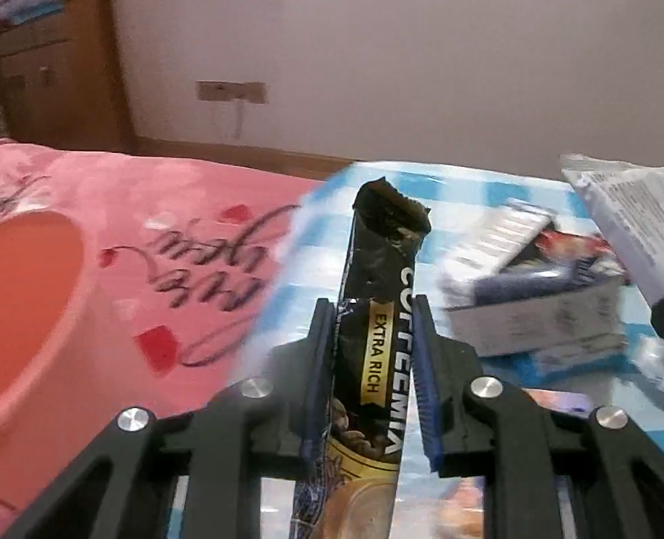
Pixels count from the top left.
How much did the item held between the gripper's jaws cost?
The photo can't show its price.
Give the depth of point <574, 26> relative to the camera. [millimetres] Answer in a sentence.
From the lens, point <574, 26> is about 1009 millimeters away.
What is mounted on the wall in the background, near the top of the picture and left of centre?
It is a wall socket panel with a cord hanging down from it.
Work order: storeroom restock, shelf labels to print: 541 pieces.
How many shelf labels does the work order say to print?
541 pieces
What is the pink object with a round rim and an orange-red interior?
A pink tub-like container
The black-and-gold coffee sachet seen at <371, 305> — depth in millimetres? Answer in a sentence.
The black-and-gold coffee sachet seen at <371, 305> sits 116 millimeters from the camera.
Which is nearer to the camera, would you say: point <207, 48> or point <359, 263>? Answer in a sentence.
Weighing point <207, 48> against point <359, 263> for camera distance, the nearer is point <359, 263>.
